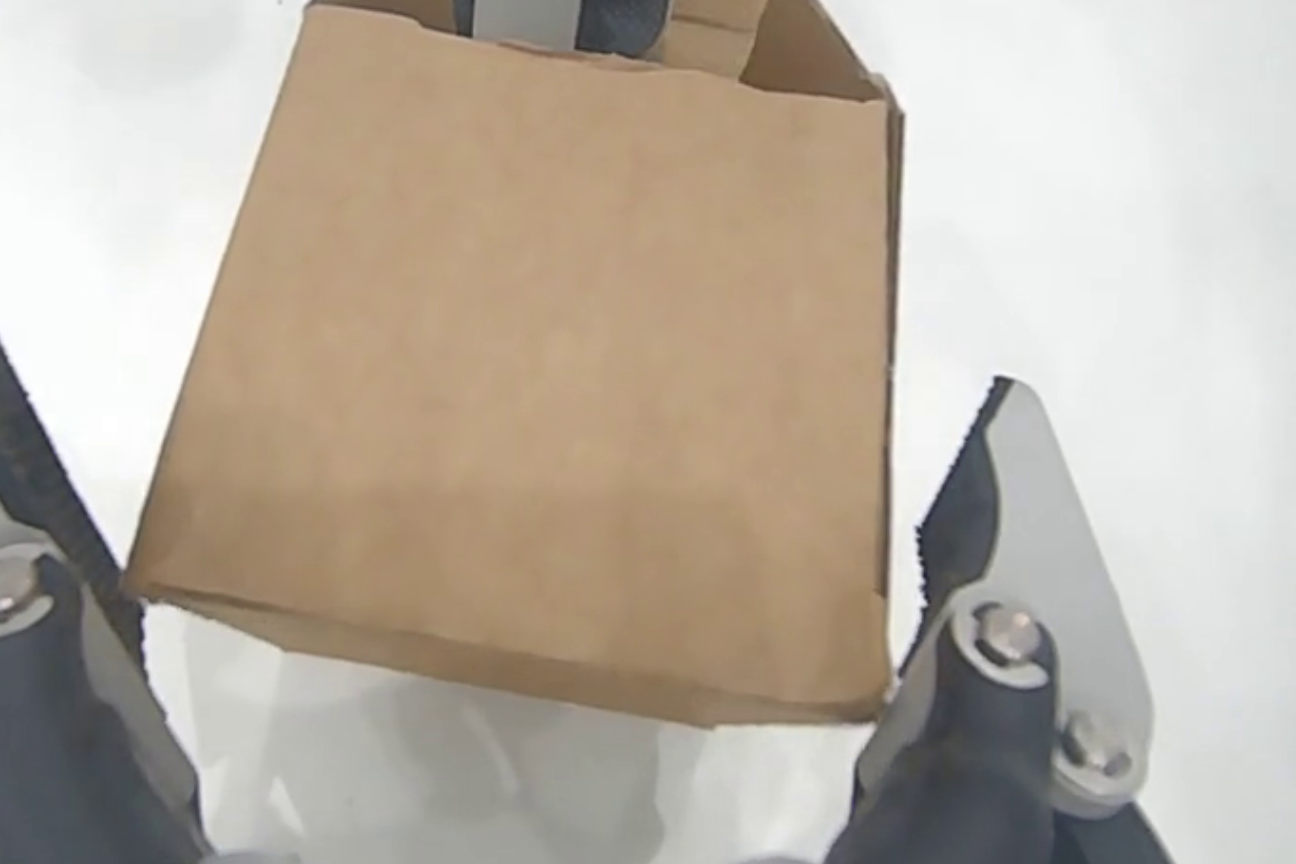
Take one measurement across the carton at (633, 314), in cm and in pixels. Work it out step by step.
Real size ≈ 8.5 cm
Edge pixels: (231, 237), (894, 365)
Size in the image = sqrt((894 - 231)^2 + (365 - 237)^2) = 675 px
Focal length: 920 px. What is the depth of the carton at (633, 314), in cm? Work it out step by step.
Distance from the camera = focal length * real size / size in the image = 920 * 8.5 / 675 = 11.6 cm
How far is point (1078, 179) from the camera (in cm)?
21.5
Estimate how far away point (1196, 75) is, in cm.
22.9
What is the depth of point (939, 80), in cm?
22.4
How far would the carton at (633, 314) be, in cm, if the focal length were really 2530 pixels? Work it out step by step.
Distance from the camera = focal length * real size / size in the image = 2530 * 8.5 / 675 = 31.9 cm
